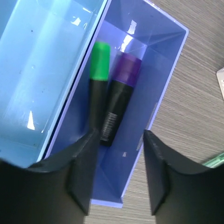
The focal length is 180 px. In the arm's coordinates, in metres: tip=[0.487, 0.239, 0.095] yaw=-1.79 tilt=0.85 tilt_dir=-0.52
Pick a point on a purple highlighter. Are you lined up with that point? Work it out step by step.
Purple highlighter: at (122, 93)
Going straight down, the gripper lands at: (104, 124)
Offset right in the image ≈ 0.018 m
Offset up in the image ≈ 0.035 m
Image right, in the arm's axes = (cos(yaw), sin(yaw)) = (cos(-1.79), sin(-1.79)) = (-0.217, -0.976)
Image up, in the arm's axes = (-sin(yaw), cos(yaw)) = (0.976, -0.217)
Move = offset right × image right + offset up × image up = 0.018 × (-0.217, -0.976) + 0.035 × (0.976, -0.217) = (0.030, -0.025) m
Goal = tip + move = (0.487, 0.239) + (0.030, -0.025) = (0.517, 0.214) m
Length of the move = √(0.030² + (-0.025)²) = 0.039 m
Lined up (within 0.02 m)? 0.039 ≥ 0.02, so no
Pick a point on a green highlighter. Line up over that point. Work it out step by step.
Green highlighter: at (98, 79)
Going straight down, the gripper lands at: (104, 124)
Offset right in the image ≈ -0.010 m
Offset up in the image ≈ 0.048 m
Image right, in the arm's axes = (cos(yaw), sin(yaw)) = (cos(-1.79), sin(-1.79)) = (-0.217, -0.976)
Image up, in the arm's axes = (-sin(yaw), cos(yaw)) = (0.976, -0.217)
Move = offset right × image right + offset up × image up = -0.010 × (-0.217, -0.976) + 0.048 × (0.976, -0.217) = (0.049, -0.001) m
Goal = tip + move = (0.487, 0.239) + (0.049, -0.001) = (0.536, 0.238) m
Length of the move = √(0.049² + (-0.001)²) = 0.049 m
Lined up before moving (within 0.02 m)? 0.049 ≥ 0.02, so no
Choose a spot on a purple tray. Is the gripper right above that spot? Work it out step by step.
Purple tray: at (169, 60)
Going straight down, the gripper lands at: (104, 124)
Offset right in the image ≈ 0.049 m
Offset up in the image ≈ 0.064 m
Image right, in the arm's axes = (cos(yaw), sin(yaw)) = (cos(-1.79), sin(-1.79)) = (-0.217, -0.976)
Image up, in the arm's axes = (-sin(yaw), cos(yaw)) = (0.976, -0.217)
Move = offset right × image right + offset up × image up = 0.049 × (-0.217, -0.976) + 0.064 × (0.976, -0.217) = (0.052, -0.062) m
Goal = tip + move = (0.487, 0.239) + (0.052, -0.062) = (0.539, 0.177) m
Length of the move = √(0.052² + (-0.062)²) = 0.081 m
Lined up (within 0.02 m)? 0.081 ≥ 0.02, so no
